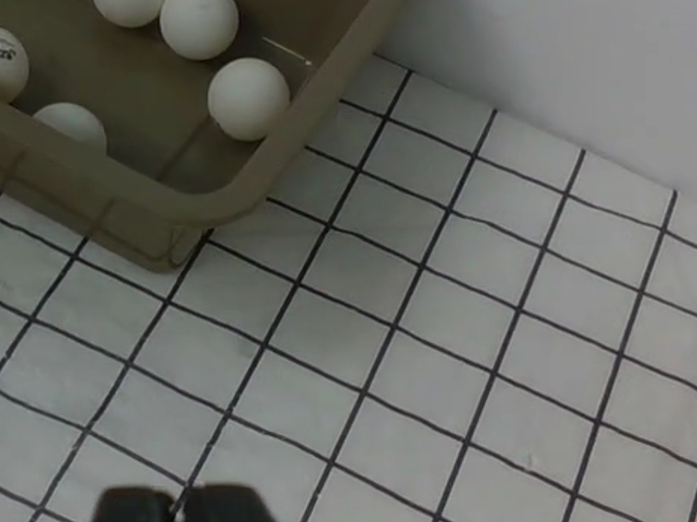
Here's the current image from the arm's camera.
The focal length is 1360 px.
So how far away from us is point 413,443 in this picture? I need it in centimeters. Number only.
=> 60.2
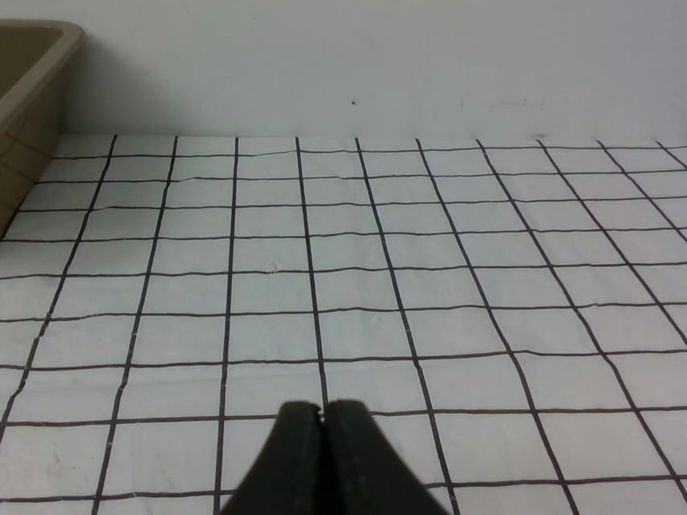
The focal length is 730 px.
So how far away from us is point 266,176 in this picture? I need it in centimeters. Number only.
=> 53.6
